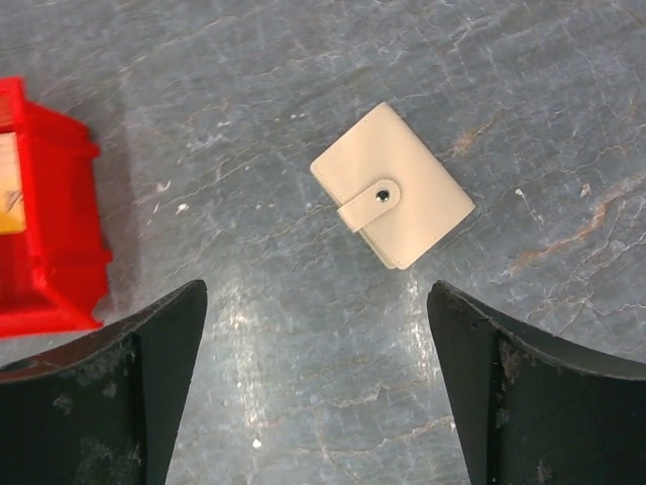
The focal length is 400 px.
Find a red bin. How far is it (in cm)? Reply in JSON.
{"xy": [55, 257], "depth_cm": 26.4}
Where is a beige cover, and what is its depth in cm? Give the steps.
Location: (380, 156)
Edge pixels: (342, 135), (435, 242)
Size in pixels = √((435 − 342)² + (242 − 135)²) = 142 px
Real size ≈ 10.3 cm
Depth = focal length × real size / size in pixels = 400 × 10.3 / 142 = 29.0 cm
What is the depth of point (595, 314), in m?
0.294
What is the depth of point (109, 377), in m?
0.081
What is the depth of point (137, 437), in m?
0.093
